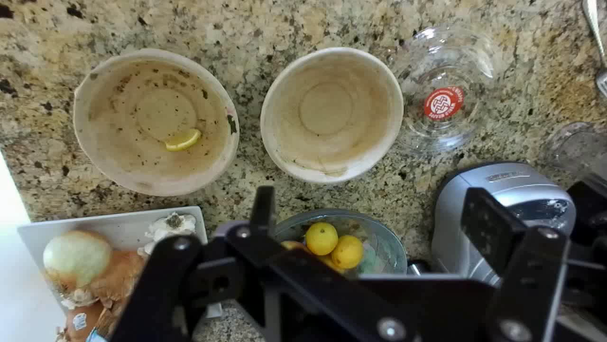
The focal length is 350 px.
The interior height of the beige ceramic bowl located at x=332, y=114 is 57 mm.
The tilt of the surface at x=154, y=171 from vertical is 31 degrees.
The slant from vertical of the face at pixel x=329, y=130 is 88 degrees.
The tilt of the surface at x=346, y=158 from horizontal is 62 degrees.
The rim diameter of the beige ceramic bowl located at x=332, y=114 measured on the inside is 189 mm.
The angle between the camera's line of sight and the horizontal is 60 degrees.
